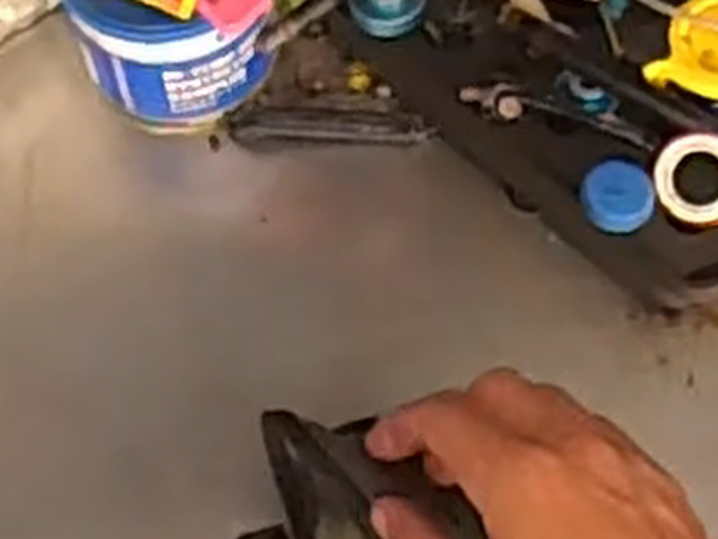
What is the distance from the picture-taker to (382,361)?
0.64 meters

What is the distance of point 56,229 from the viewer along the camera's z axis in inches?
26.45

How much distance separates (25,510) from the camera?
0.62 m

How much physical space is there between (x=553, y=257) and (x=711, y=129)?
101mm

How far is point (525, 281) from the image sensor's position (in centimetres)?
64.8

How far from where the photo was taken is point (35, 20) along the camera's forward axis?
711 millimetres

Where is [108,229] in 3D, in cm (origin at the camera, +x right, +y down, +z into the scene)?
(-12.3, -2.0, 67.5)

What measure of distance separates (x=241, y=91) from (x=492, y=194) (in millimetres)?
135

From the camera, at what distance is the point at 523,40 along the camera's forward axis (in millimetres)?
624

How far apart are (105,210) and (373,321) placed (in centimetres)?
14.6

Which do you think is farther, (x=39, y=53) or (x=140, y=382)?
(x=39, y=53)

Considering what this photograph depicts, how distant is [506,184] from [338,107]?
93mm

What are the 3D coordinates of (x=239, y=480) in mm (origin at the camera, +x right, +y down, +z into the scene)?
(-53, 92, 618)

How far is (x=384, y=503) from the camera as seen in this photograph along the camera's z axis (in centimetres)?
53.0

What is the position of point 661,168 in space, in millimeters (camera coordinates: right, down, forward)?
(131, -44, 599)

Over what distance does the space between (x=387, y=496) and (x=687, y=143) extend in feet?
0.66

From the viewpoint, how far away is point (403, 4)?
65.2cm

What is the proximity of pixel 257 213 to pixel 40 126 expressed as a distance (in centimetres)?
12.2

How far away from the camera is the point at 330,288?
66.0 cm
